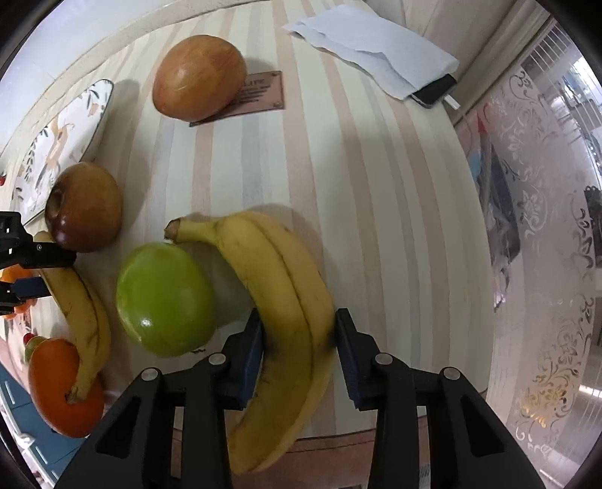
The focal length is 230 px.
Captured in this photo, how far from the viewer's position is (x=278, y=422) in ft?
0.318

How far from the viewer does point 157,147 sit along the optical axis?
143 millimetres

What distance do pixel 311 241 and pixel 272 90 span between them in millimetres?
121

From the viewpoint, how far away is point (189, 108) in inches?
4.50

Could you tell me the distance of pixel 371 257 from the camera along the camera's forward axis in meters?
0.132

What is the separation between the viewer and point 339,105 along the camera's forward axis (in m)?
0.142

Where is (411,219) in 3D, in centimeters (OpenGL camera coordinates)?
(7.0, 2.3, -13.4)

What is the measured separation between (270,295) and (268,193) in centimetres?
6.5

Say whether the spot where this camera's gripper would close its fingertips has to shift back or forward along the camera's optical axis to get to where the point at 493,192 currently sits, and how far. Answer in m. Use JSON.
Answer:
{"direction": "forward", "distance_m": 0.175}

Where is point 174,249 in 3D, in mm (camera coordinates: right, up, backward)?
(-60, 3, -102)

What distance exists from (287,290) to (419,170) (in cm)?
11.9

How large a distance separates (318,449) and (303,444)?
0.012 meters

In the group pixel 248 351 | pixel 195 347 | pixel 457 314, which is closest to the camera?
pixel 248 351

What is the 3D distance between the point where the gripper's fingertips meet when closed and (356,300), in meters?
0.034

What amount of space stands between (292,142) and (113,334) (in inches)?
7.64

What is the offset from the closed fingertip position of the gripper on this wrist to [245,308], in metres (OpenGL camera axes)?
(-0.032, 0.006, -0.001)

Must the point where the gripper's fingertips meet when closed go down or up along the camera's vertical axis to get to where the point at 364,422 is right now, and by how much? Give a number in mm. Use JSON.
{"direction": "down", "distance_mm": 74}

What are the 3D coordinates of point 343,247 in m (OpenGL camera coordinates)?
(0.025, 0.005, -0.133)

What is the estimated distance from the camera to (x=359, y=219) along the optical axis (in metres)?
0.134

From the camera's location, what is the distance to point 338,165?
13.8 cm

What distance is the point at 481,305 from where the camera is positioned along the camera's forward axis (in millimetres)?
128

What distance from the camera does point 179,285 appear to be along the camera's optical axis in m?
0.094

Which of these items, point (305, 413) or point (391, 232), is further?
point (391, 232)

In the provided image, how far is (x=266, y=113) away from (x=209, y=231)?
95 mm

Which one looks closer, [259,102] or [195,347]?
[195,347]

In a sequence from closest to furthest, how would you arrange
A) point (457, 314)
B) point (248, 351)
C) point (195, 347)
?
point (248, 351) → point (195, 347) → point (457, 314)
